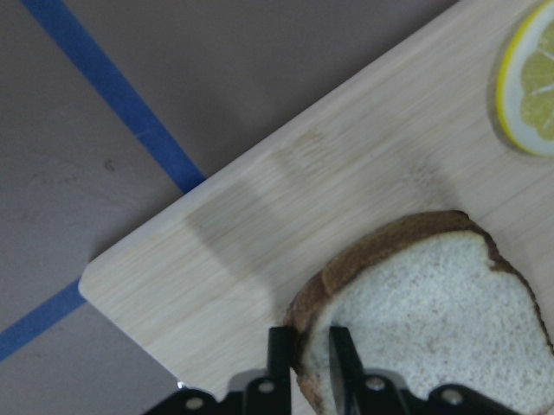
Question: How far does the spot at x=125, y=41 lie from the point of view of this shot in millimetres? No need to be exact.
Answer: around 126 millimetres

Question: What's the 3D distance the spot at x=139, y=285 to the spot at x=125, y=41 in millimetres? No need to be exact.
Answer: around 82 millimetres

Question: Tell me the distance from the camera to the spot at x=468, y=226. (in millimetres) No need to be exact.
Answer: around 147 millimetres

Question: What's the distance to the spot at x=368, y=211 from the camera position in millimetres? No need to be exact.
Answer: around 148 millimetres

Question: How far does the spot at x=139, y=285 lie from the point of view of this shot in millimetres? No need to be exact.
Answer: around 143 millimetres

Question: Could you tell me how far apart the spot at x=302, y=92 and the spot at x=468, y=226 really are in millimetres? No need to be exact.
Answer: around 77 millimetres

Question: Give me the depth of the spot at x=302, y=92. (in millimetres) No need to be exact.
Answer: around 142 millimetres

